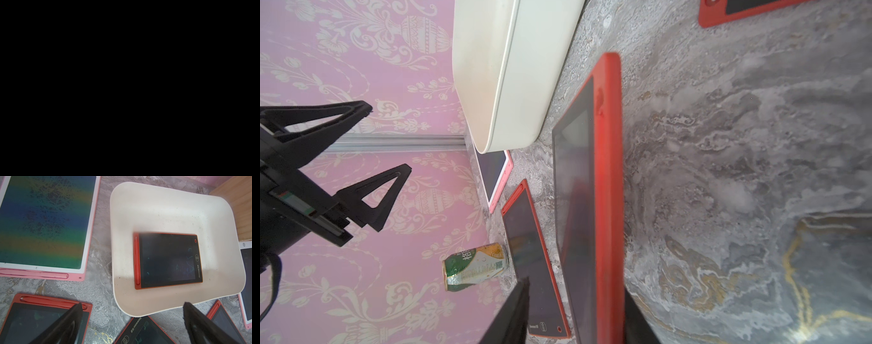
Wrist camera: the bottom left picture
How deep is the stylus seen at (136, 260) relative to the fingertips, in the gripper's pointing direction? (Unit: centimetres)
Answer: 17.1 cm in the pointing direction.
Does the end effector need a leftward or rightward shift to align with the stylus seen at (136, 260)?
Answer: Right, that's it.
